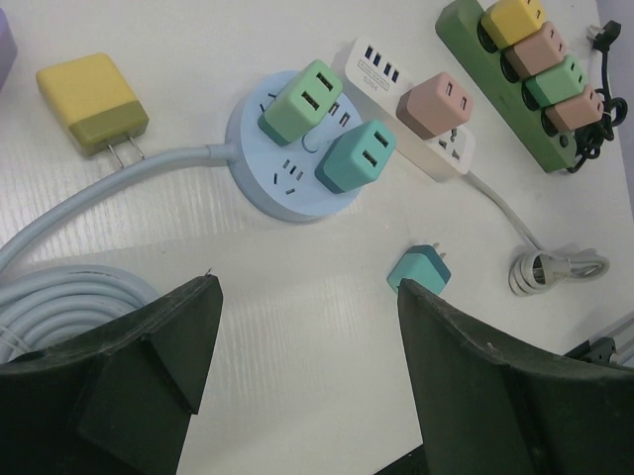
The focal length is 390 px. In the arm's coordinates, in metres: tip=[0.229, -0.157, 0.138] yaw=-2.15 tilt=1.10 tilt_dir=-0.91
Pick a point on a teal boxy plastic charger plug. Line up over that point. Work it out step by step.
Teal boxy plastic charger plug: at (421, 264)
Going straight down, the gripper lands at: (211, 283)
Gap right in the image ≈ 0.170 m
Gap up in the image ≈ 0.017 m
Image right, in the arm's axes = (cos(yaw), sin(yaw)) = (cos(-2.15), sin(-2.15)) = (-0.547, -0.837)
Image up, in the arm's axes = (-sin(yaw), cos(yaw)) = (0.837, -0.547)
Move = gap right * image right + gap up * image up = 0.170 * (-0.547, -0.837) + 0.017 * (0.837, -0.547) = (-0.079, -0.152) m
Goal = tip + move = (0.229, -0.157) + (-0.079, -0.152) = (0.150, -0.309) m
Length of the move = sqrt((-0.079)^2 + (-0.152)^2) = 0.171 m
Lined up already (within 0.02 m)? 0.171 >= 0.02, so no
